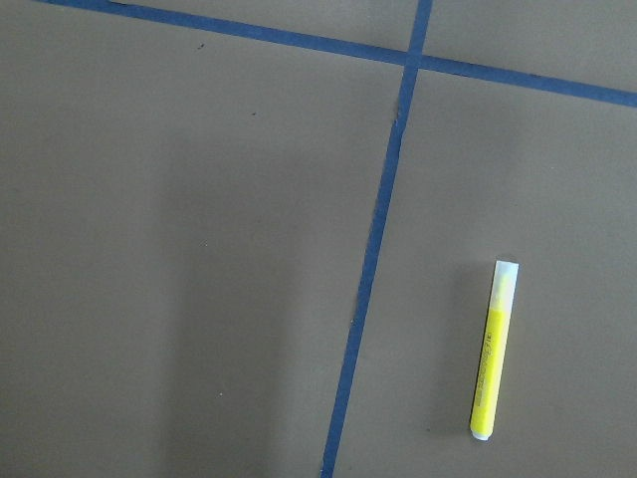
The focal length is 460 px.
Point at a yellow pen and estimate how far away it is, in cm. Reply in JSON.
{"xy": [505, 276], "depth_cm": 33.7}
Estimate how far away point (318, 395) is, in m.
0.355
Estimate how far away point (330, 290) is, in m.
0.351
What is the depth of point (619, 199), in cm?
33.5
